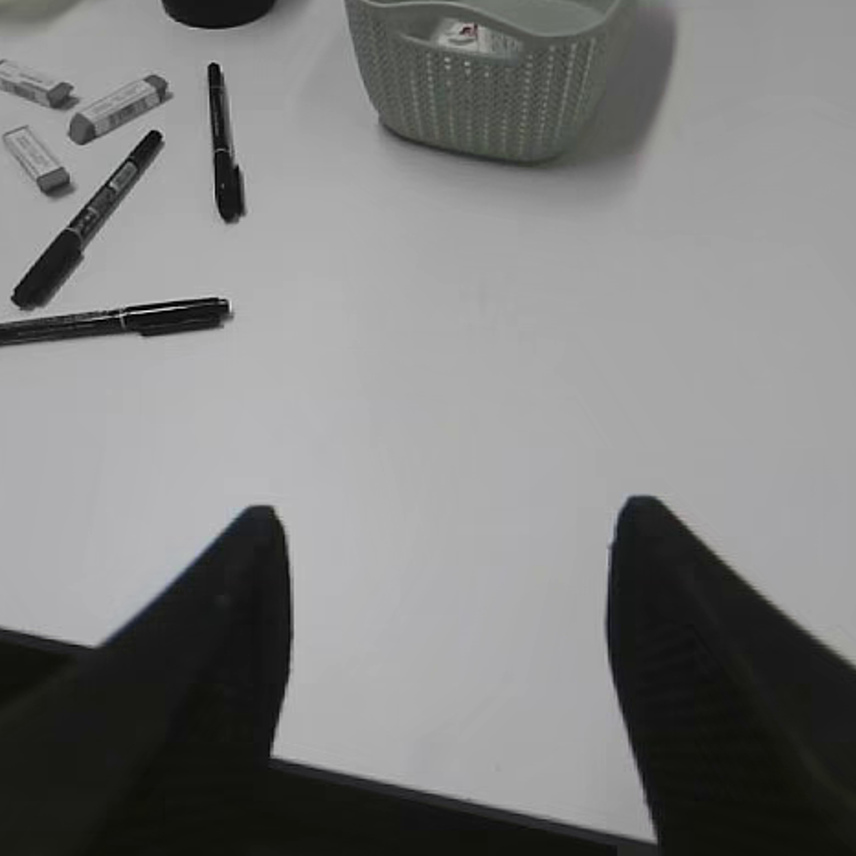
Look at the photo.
Query: Sideways and up-down adjustment to point the claw at the basket @ (489, 68)? Answer in a sentence.
Result: 3cm right and 3cm up should do it.
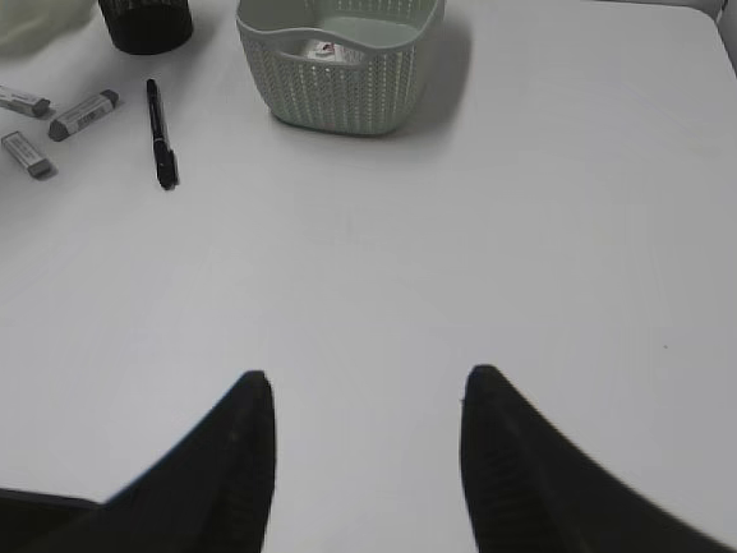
Query: Sideways and up-down adjustment to point the claw at the basket @ (342, 67)? Answer in a sentence.
Result: 1cm left and 3cm up should do it.
